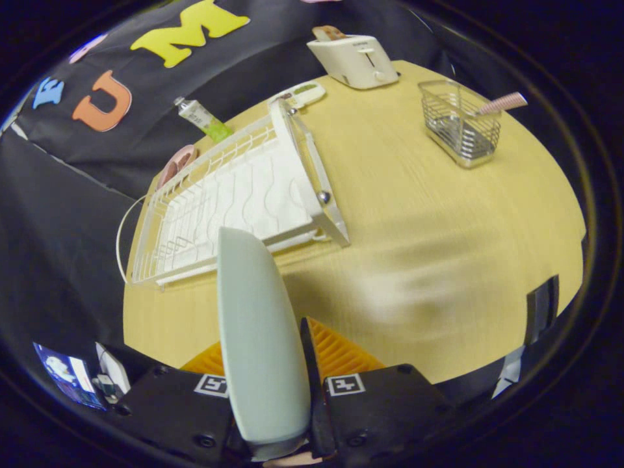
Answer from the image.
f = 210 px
Tell me the distance from the viewpoint to the wooden table @ 434,214.
Answer: 19.2 centimeters
Between the green-and-white tube @ 202,119 and the wooden table @ 434,214, how far is it?
Answer: 55.3 centimeters
Work out which of the point at 340,277 and the green-and-white tube @ 202,119 is closer to the camera.
Answer: The point at 340,277
distance camera the point at 240,86
Answer: 50.8 centimeters
What's the distance from my viewpoint to the point at 204,100?
Answer: 51.8 centimeters
How far does the point at 338,370 lie from the point of view of this shot?
Answer: 7.7 centimeters
